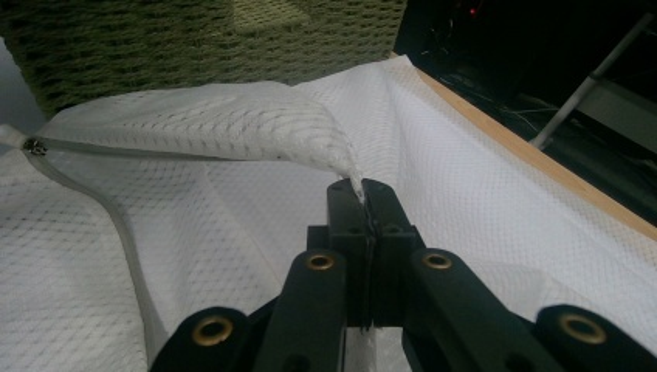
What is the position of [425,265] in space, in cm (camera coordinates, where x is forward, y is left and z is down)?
(6.9, -2.0, 1.6)

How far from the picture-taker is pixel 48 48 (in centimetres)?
21.7

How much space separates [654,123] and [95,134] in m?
1.77

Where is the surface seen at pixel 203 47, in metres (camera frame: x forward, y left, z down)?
(0.278, 0.103, -0.115)

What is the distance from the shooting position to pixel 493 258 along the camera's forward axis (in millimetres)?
277

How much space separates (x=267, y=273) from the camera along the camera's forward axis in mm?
220

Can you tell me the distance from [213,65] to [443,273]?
11.25 inches

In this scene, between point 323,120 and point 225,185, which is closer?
point 323,120

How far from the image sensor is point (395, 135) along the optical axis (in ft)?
1.14

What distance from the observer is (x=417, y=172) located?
32.7 centimetres

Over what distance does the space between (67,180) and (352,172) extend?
0.742 feet

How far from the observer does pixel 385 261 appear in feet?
0.26

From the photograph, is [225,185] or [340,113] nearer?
[225,185]

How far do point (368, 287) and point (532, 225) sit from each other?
11.45 inches

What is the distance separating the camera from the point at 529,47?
1504mm

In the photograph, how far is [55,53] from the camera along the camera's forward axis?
22.0cm

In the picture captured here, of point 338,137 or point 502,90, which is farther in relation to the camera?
point 502,90

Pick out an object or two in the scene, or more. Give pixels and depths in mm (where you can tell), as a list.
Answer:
- woven basket (157, 47): 255 mm
- white mesh bag (192, 233)
